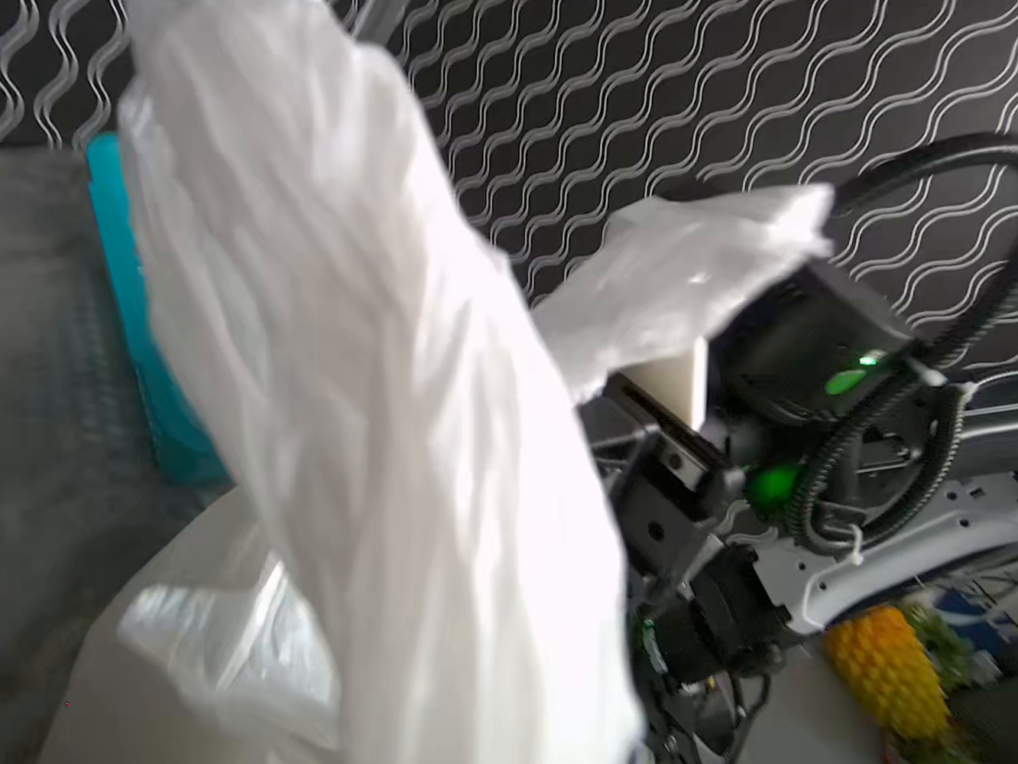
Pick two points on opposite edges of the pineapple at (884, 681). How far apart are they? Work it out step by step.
Actual size ≈ 10.6 cm
Edge pixels: (856, 697), (929, 657)
Apparent size = sqrt((929 - 856)^2 + (697 - 657)^2) = 83 px
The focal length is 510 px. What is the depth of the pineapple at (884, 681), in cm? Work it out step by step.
Depth = focal length * actual size / apparent size = 510 * 10.6 / 83 = 65.1 cm
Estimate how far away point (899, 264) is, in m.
0.595
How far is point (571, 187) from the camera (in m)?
0.732
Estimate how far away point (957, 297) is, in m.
0.582
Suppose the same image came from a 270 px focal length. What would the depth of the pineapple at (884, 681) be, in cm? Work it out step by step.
Depth = focal length * actual size / apparent size = 270 * 10.6 / 83 = 34.5 cm
